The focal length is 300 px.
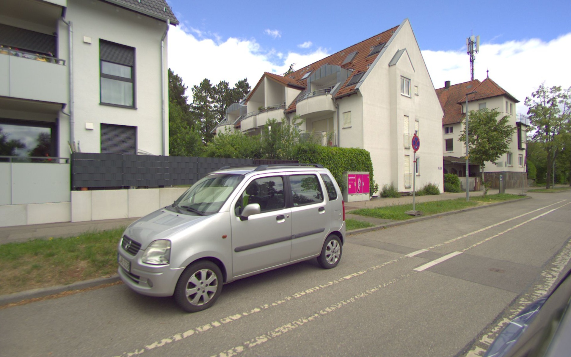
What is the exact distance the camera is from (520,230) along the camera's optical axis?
8.32 metres

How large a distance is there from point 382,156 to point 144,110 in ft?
48.0

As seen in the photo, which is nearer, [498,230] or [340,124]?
[498,230]

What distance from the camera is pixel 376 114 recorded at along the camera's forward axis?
750 inches

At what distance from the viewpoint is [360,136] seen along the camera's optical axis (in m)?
18.5

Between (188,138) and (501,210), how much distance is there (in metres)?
22.1

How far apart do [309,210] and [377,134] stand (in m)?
16.1

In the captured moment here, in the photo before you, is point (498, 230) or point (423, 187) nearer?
point (498, 230)

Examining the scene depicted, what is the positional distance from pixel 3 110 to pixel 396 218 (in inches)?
505

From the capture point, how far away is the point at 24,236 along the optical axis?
651 centimetres

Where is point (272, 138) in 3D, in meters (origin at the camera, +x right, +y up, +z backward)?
(-0.47, 1.90, -16.06)

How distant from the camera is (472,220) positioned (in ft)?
33.1

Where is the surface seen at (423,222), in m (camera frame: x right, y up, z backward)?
(4.65, -1.49, -9.67)

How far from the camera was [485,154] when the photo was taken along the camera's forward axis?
61.9 ft

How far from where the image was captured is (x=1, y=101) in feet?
27.0

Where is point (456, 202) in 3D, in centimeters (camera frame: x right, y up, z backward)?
(897, -133, -1514)

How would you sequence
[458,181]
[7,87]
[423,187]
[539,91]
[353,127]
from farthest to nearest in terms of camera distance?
[539,91], [458,181], [423,187], [353,127], [7,87]

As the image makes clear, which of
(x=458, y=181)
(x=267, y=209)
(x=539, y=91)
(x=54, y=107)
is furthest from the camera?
(x=539, y=91)

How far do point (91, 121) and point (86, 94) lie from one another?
33.4 inches

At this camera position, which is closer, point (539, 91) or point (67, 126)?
point (67, 126)

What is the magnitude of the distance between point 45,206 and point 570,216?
17870 millimetres

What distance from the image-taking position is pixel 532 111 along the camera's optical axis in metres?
33.9

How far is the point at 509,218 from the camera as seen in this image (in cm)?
1057
